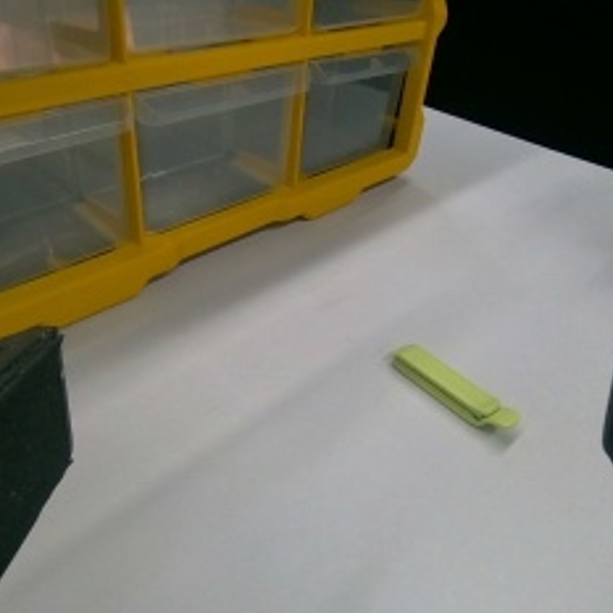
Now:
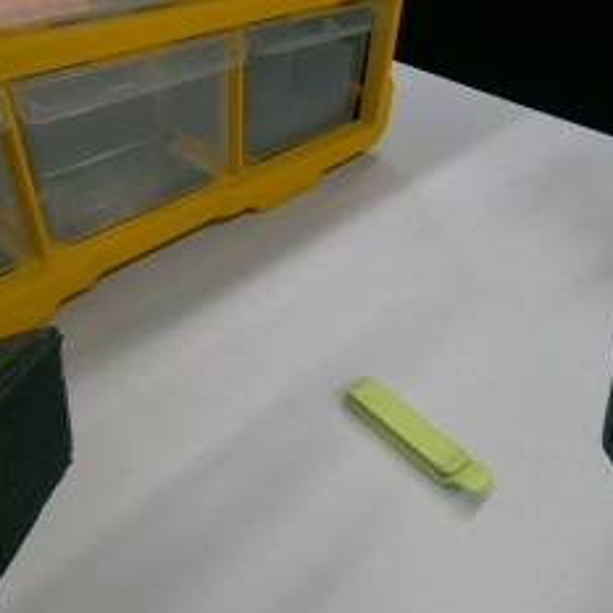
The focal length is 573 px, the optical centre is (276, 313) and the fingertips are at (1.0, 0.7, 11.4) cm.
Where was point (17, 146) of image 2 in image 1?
[132, 145]
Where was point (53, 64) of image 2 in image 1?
[166, 81]
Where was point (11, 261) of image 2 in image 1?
[110, 243]
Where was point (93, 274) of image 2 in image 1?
[175, 260]
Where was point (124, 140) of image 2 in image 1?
[193, 156]
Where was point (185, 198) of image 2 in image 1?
[249, 203]
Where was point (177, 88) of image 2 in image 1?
[253, 108]
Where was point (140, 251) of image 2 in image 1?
[213, 243]
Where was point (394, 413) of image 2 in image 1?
[436, 370]
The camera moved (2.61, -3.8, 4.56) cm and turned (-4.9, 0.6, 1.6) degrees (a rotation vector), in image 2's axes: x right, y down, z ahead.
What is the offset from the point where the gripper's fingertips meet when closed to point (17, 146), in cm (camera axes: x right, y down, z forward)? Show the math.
In image 1: (132, 145)
Lens distortion: small
With the camera's turn undone = (132, 145) rotated by (4.9, -0.6, -1.6) degrees = (116, 94)
Shift in x = 116 - 17 = 99 px
Pixels from centre = 116 - 276 = -160 px
Depth = (focal length * move right - pixels from centre * move ahead) / shift = (573 * 2.61 - (-160) * 4.56) / 99 = (1495.53 - (-729.6)) / 99 = 2225.13 / 99 = 22.5 cm
Right of the camera = (x - centre x) * depth / focal length = (17 - 276) * 22.5 / 573 = -10.2 cm
Down from the camera = (y - centre y) * depth / focal length = (146 - 313) * 22.5 / 573 = -6.6 cm
From the fingertips = (right, down, depth) - fingertips = (-10.2, -6.6, 22.5) - (1.0, 0.7, 11.4) = (-11.2, -7.3, 11.1) cm
Between the fingers? no
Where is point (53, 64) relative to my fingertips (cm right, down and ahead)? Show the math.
In image 1: (166, 81)
Lens distortion: small
With the camera's turn undone = (166, 81) rotated by (4.9, -0.6, -1.6) degrees = (148, 25)
Shift in x = 148 - 53 = 95 px
Pixels from centre = 148 - 276 = -128 px
Depth = (focal length * move right - pixels from centre * move ahead) / shift = (573 * 2.61 - (-128) * 4.56) / 95 = (1495.53 - (-583.68)) / 95 = 2079.21 / 95 = 21.9 cm
Right of the camera = (x - centre x) * depth / focal length = (53 - 276) * 21.9 / 573 = -8.5 cm
Down from the camera = (y - centre y) * depth / focal length = (64 - 313) * 21.9 / 573 = -9.5 cm
From the fingertips = (right, down, depth) - fingertips = (-8.5, -9.5, 21.9) - (1.0, 0.7, 11.4) = (-9.5, -10.2, 10.5) cm
Between the fingers? no
